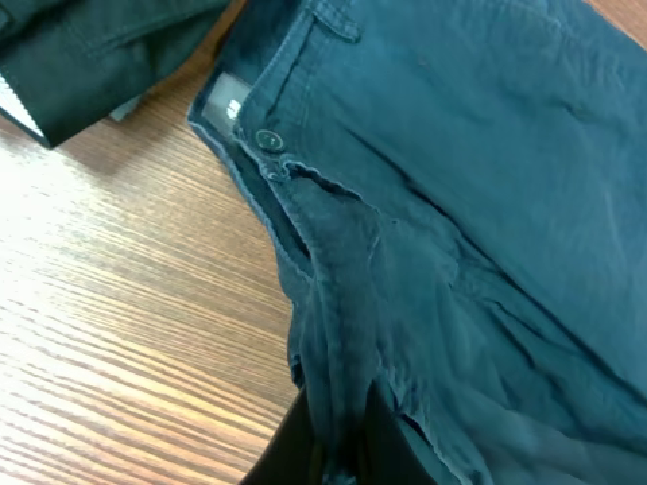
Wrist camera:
the point at (80, 379) z distance from camera:
9.6 in
the pale button near (270, 139) z distance from camera:
10.3 in
the point at (138, 418) z distance from camera:
9.9 in
